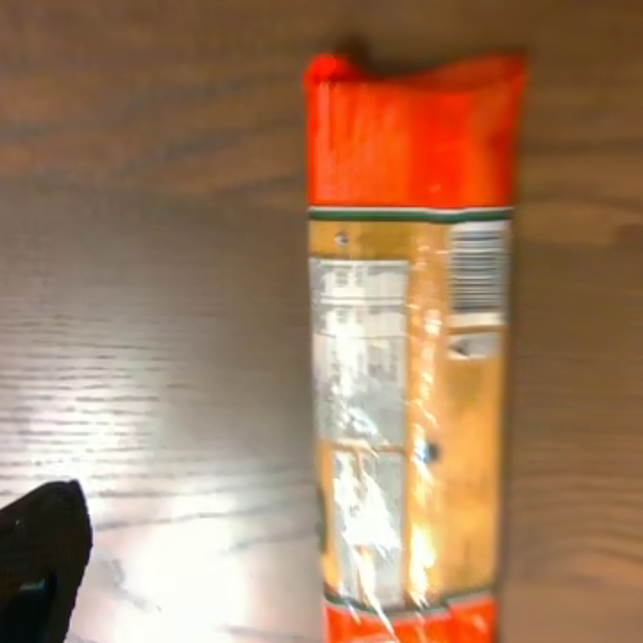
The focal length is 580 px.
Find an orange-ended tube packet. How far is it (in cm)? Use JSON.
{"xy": [413, 134], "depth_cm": 22.6}
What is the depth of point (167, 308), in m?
0.262
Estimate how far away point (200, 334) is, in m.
0.266
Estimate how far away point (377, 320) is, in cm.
24.0
